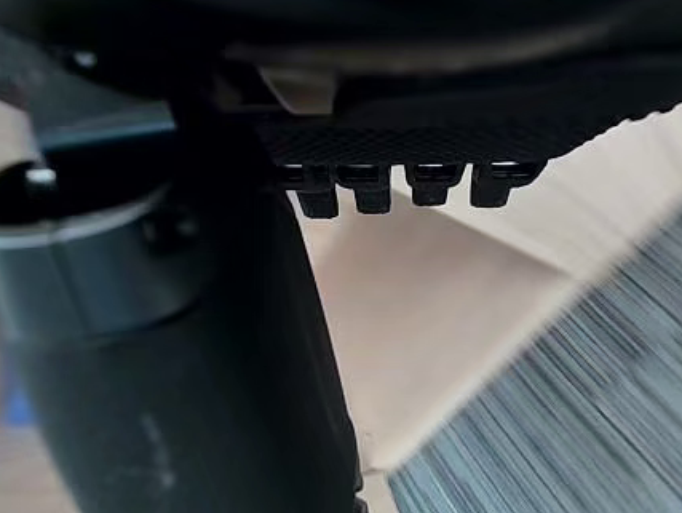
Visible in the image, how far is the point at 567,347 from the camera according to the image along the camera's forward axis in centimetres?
57.7

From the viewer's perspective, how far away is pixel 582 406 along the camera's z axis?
0.549 metres

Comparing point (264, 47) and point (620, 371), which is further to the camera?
point (620, 371)

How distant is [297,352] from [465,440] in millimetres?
670

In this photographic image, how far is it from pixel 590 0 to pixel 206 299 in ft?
0.159

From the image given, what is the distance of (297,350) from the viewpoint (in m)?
0.066

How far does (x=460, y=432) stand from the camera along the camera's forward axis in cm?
66.5

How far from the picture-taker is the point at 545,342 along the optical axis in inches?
23.63

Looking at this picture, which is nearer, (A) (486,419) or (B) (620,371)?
(B) (620,371)

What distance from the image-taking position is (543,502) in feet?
1.838

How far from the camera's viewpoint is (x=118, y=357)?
0.055 metres

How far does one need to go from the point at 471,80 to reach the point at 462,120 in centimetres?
1.1

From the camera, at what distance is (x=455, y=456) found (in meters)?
0.664

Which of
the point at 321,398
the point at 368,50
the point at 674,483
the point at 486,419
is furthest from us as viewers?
the point at 486,419

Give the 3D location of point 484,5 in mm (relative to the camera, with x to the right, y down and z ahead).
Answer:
(13, -23, 46)

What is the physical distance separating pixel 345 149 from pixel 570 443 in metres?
0.608

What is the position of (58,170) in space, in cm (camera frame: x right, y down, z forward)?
(-2.8, -0.8, 5.5)

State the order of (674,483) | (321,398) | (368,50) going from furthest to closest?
1. (674,483)
2. (321,398)
3. (368,50)

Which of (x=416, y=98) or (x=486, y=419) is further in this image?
(x=486, y=419)

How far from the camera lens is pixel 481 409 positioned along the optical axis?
0.648m

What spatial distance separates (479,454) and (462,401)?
7.8 centimetres

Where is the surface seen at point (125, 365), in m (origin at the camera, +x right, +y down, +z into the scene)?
(-0.023, 0.012, 0.055)
